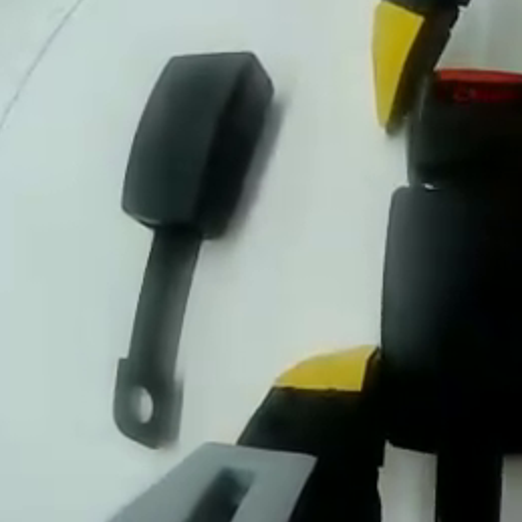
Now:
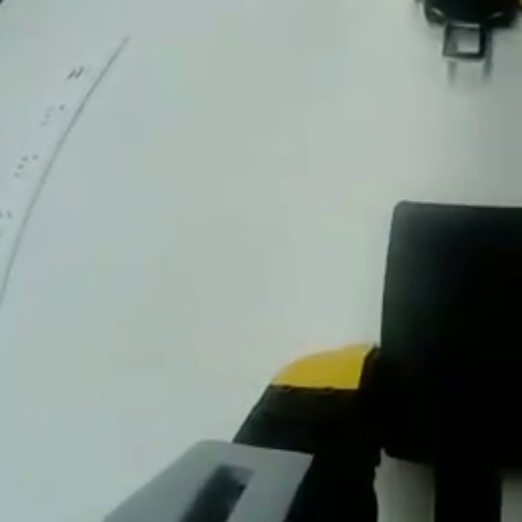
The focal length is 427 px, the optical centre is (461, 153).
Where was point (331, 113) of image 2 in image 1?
[195, 18]
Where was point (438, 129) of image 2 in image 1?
[254, 22]
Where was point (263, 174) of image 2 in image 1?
[144, 60]
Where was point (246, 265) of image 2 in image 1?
[118, 114]
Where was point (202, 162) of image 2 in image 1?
[115, 58]
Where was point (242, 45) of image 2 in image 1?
out of view
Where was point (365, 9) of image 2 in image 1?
out of view
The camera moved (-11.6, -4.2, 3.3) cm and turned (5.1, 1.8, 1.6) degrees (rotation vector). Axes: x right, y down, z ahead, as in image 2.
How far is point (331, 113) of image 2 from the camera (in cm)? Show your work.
Same point in image 1: (195, 18)
Lens distortion: too large to triangulate
Depth by eye ≈ 18.7 cm
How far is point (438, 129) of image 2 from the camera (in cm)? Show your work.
Same point in image 1: (254, 22)
Lens distortion: too large to triangulate
Depth by eye ≈ 18.2 cm
